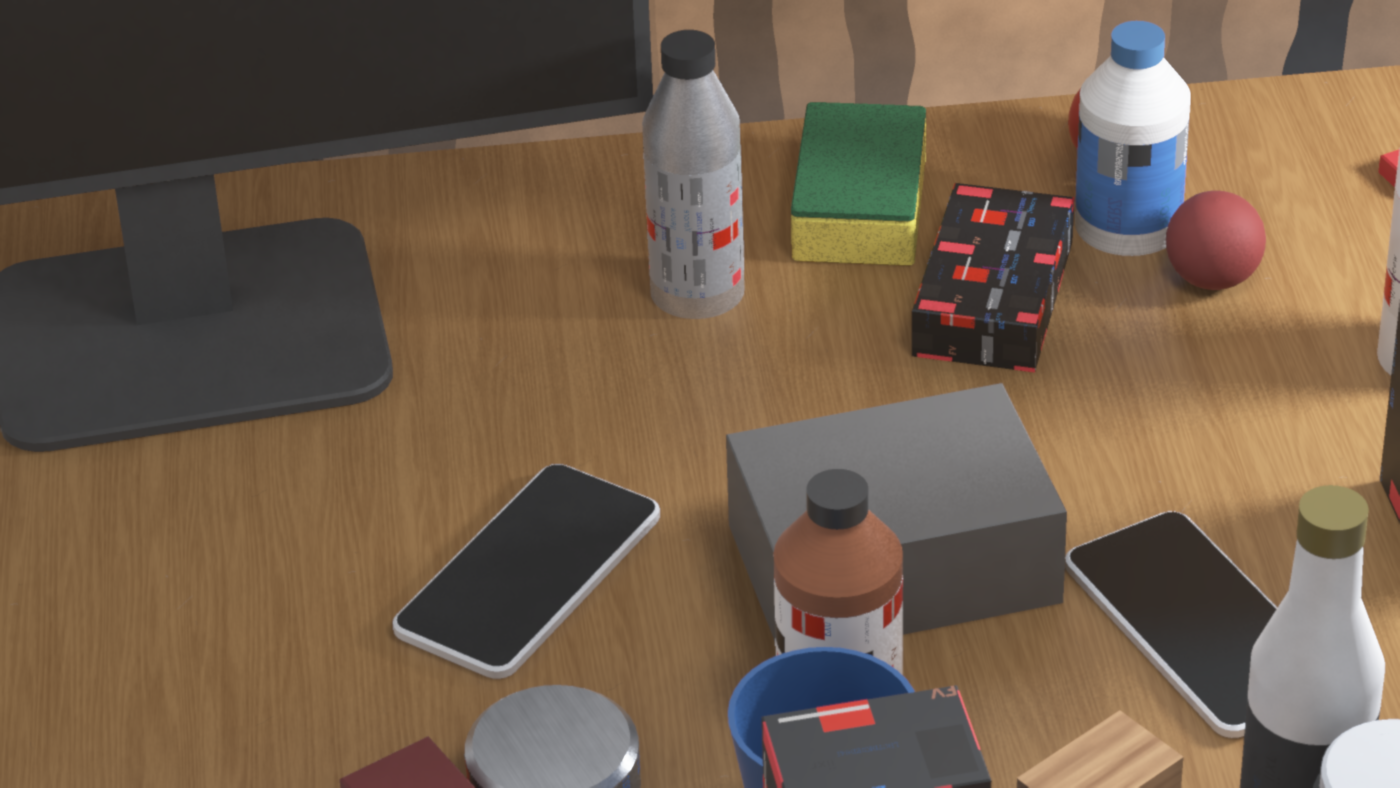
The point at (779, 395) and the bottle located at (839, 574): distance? 0.29 metres.
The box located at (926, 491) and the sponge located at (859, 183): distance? 0.31 metres.
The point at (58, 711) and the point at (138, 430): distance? 0.21 metres.
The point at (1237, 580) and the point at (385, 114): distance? 0.53 metres.
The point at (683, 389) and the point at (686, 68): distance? 0.18 metres.
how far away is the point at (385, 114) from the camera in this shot 2.03 metres.
